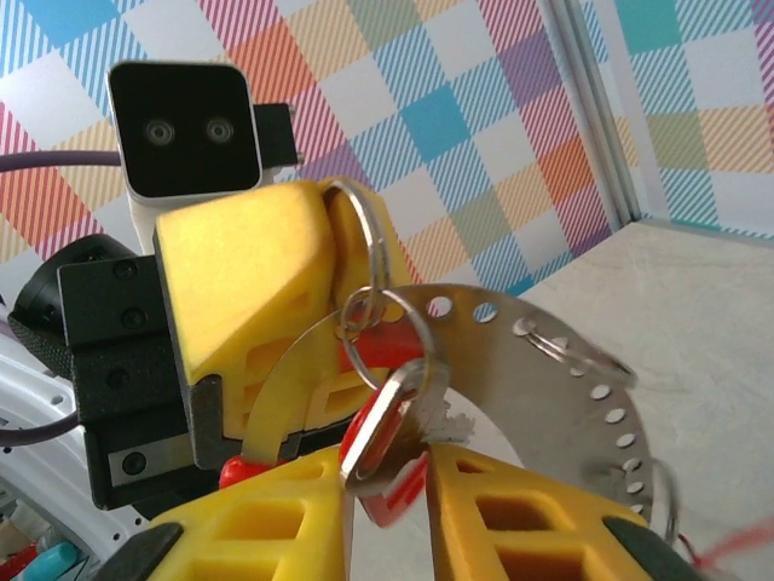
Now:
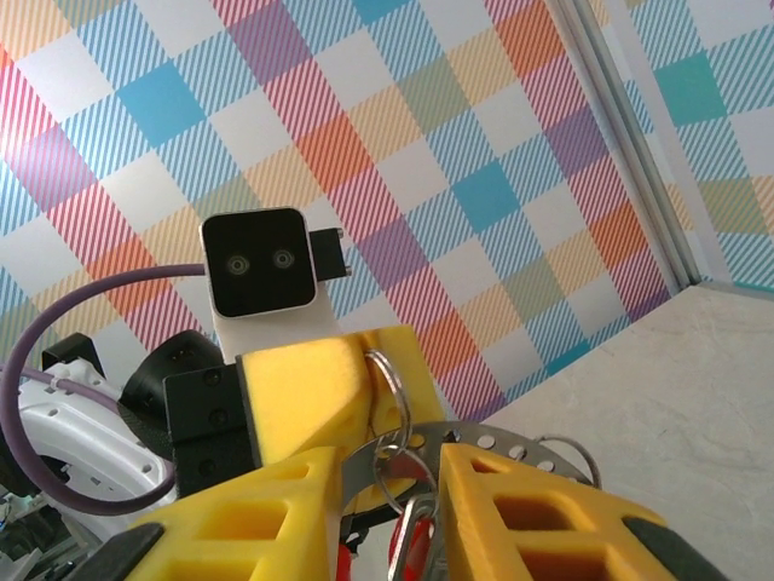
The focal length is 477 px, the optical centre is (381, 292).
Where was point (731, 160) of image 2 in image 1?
[680, 92]
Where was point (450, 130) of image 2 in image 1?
[400, 47]
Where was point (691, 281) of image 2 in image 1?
[632, 218]
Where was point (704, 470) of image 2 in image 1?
[636, 394]
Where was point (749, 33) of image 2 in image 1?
out of view
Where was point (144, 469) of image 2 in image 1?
[53, 400]
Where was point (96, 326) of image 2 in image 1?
[0, 257]
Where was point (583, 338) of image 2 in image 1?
[527, 273]
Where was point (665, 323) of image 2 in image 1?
[606, 258]
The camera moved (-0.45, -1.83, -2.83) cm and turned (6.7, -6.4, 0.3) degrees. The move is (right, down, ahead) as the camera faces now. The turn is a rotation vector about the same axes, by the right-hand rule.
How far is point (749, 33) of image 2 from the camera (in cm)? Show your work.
Match in image 1: out of view, so can't triangulate
Estimated depth ≈ 52.7 cm
